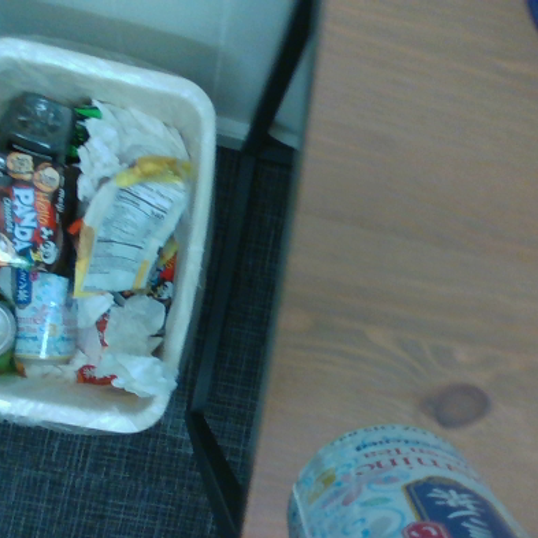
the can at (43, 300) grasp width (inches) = 2.1
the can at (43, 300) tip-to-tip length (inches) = 3.3
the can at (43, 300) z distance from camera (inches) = 30.3
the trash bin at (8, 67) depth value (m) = 0.704
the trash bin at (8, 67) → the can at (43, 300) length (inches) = 8.1
